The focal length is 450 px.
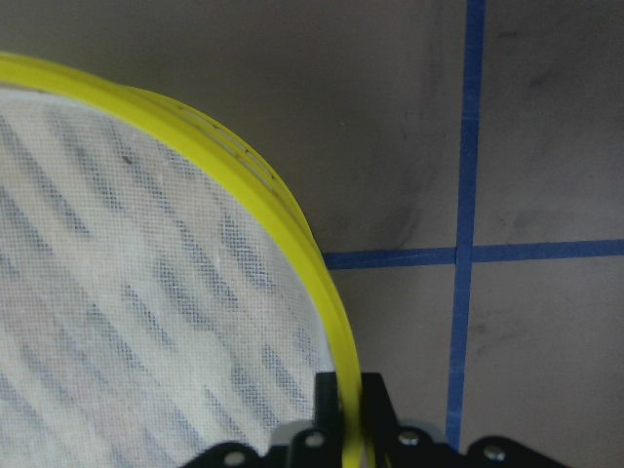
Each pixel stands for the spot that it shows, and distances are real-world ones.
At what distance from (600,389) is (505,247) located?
4.87 inches

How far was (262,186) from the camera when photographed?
0.13m

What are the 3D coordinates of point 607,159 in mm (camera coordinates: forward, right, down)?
(261, 170, -43)

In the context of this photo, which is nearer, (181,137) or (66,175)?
(181,137)

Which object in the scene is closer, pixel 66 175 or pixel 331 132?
pixel 66 175

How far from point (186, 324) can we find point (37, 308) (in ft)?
0.20

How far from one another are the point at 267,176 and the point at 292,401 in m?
0.10

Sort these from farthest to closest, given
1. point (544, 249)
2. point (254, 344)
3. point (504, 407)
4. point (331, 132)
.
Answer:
point (504, 407) → point (544, 249) → point (331, 132) → point (254, 344)

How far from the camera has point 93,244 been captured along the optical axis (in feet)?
0.61

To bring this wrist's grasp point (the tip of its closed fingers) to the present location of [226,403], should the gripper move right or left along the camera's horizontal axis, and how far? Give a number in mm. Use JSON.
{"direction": "left", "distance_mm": 50}

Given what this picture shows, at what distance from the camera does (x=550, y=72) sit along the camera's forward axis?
0.809 feet

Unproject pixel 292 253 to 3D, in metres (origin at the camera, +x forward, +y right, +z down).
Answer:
(0.136, -0.006, 0.006)

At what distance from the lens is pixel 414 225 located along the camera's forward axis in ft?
0.84

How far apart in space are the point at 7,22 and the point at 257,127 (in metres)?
0.13

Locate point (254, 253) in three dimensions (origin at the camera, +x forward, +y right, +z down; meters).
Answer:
(0.182, -0.024, 0.008)

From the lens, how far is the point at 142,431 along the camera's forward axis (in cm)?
20.5

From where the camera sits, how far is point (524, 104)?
249mm

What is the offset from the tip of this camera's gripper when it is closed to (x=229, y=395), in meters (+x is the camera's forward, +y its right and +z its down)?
(0.040, -0.049, 0.013)

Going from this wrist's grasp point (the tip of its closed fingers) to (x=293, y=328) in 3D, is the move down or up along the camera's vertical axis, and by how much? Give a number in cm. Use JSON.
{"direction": "up", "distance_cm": 1.9}

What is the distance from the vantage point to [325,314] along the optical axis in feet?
0.46

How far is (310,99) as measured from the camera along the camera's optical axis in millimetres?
236

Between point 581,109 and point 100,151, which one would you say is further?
point 581,109

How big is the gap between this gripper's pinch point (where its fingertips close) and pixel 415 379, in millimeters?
132

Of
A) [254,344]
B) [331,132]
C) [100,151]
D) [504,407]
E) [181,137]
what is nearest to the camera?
[181,137]

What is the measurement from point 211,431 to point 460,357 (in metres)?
0.16

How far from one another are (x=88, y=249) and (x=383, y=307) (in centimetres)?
15.9

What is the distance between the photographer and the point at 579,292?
277mm
